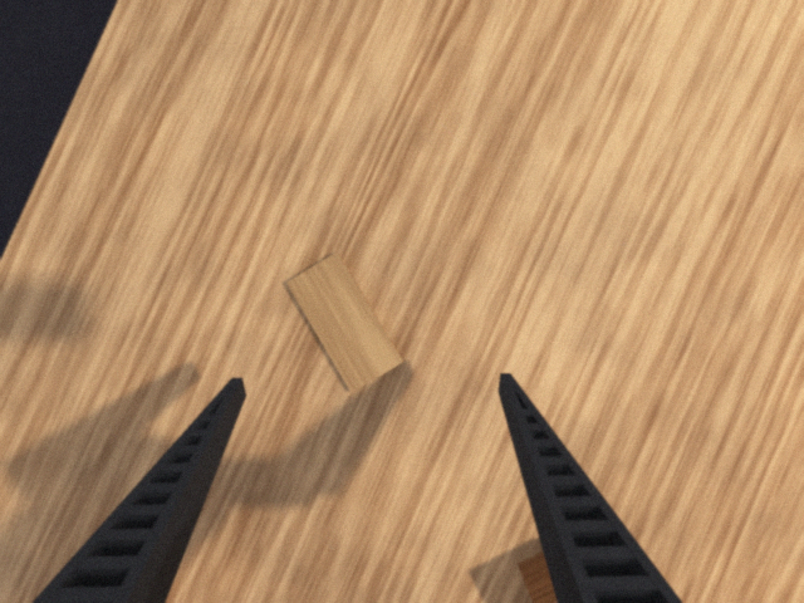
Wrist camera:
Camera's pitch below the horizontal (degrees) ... 88
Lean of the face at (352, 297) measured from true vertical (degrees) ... 90
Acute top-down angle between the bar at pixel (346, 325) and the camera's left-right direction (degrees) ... 59
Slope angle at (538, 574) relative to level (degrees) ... 90
